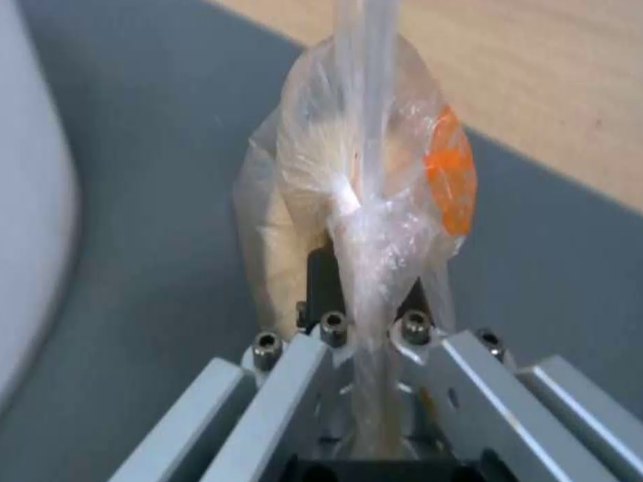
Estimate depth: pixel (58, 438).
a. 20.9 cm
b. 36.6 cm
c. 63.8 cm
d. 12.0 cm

d

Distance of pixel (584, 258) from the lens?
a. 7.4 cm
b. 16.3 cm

b

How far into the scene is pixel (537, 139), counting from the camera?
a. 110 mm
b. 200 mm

b

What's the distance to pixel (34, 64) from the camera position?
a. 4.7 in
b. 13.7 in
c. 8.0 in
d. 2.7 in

c

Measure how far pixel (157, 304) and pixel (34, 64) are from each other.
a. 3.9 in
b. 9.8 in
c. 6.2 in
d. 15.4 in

c

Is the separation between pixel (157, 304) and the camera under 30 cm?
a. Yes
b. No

a

